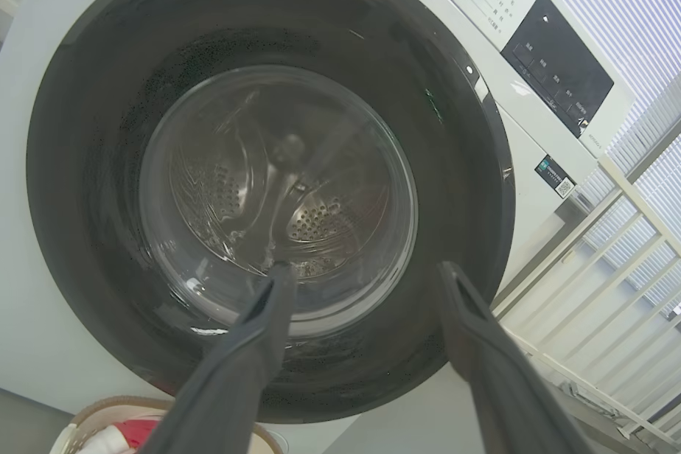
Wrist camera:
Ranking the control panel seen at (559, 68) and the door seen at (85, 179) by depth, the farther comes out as the control panel.
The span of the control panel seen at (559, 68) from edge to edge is 3.3 inches.
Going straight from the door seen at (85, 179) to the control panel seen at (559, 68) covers 21.5 inches.
